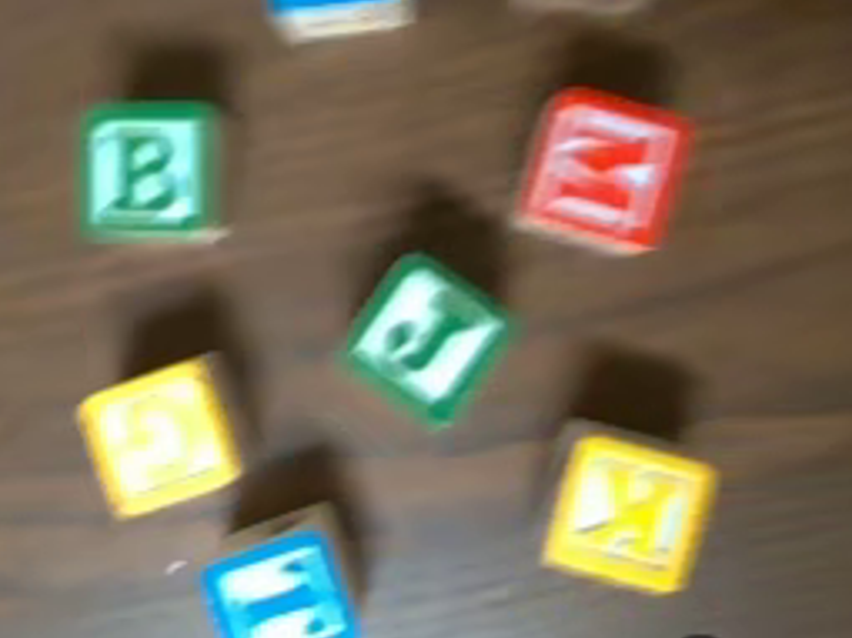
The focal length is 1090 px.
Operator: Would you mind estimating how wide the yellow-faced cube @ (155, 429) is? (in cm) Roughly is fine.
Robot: 3 cm, roughly.
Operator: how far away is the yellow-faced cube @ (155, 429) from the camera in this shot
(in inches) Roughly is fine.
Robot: It's about 10 in away.
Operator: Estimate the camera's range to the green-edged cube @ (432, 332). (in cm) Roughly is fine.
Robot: Around 25 cm.
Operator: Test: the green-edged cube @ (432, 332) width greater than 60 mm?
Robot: nope
